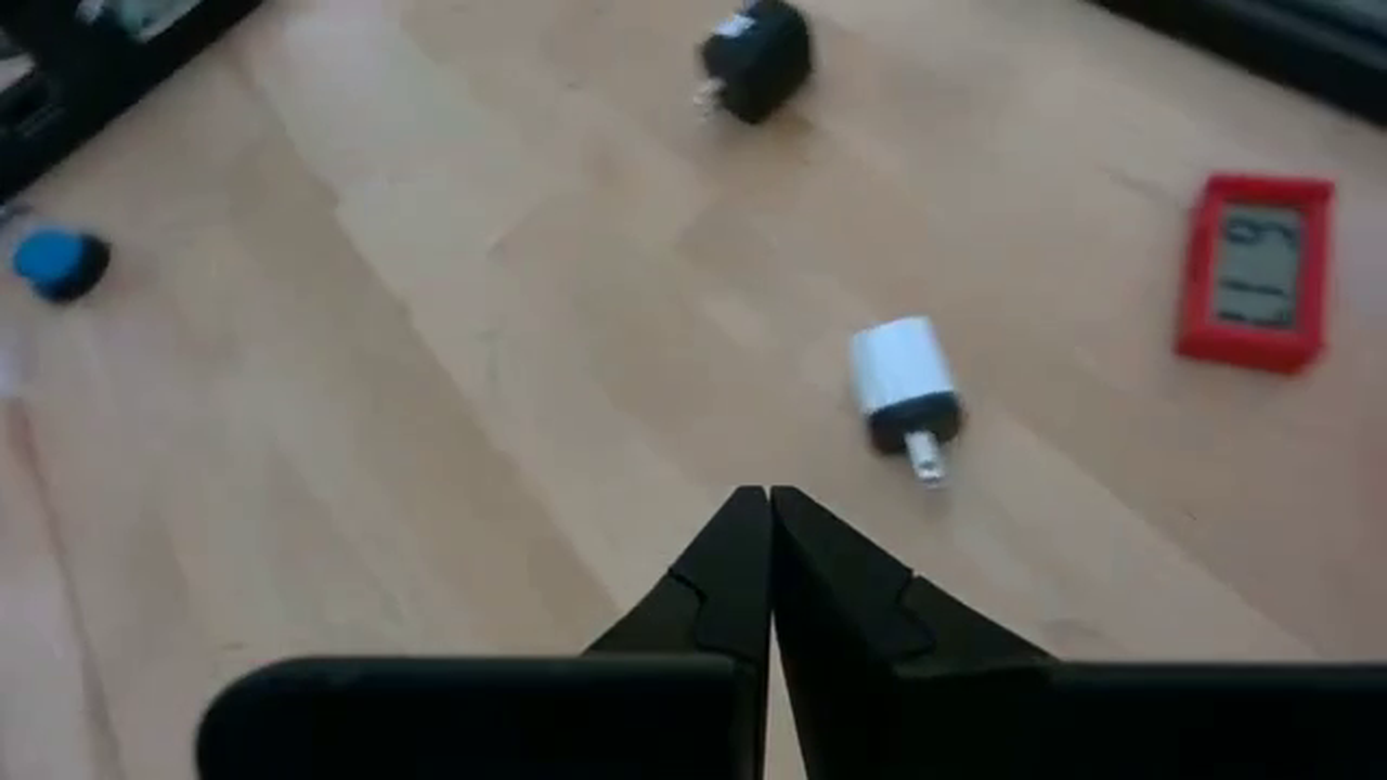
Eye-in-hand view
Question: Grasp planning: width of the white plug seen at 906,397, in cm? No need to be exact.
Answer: 3

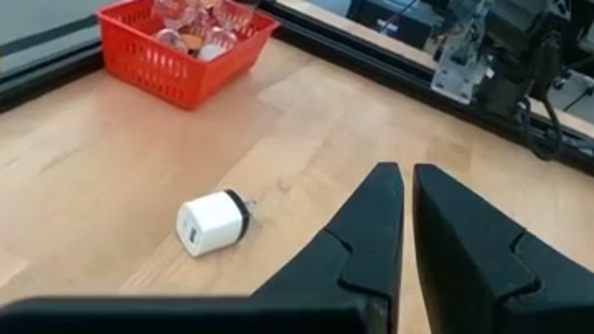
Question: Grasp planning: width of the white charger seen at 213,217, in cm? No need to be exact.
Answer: 3

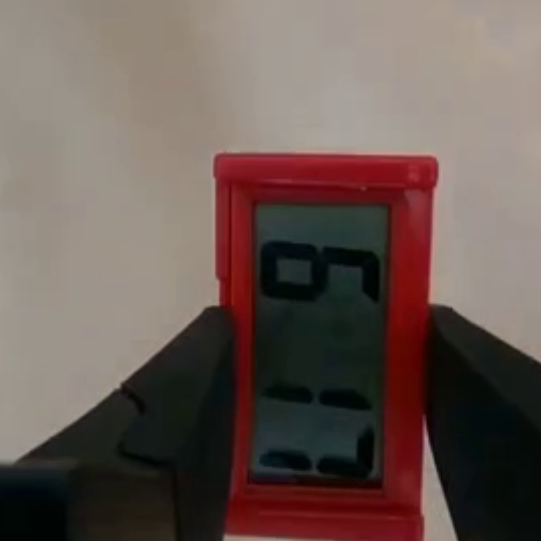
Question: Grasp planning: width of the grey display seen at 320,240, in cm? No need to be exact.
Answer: 2

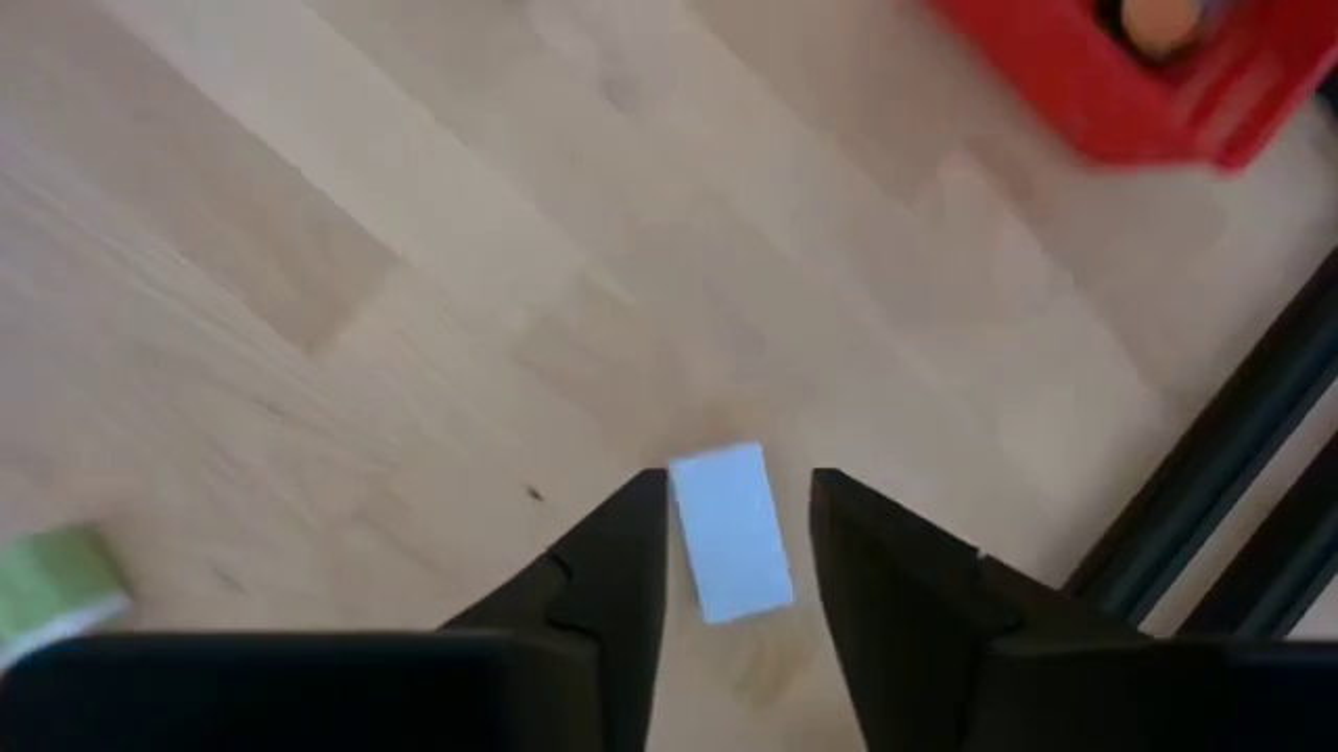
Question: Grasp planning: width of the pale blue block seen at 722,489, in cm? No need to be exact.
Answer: 4

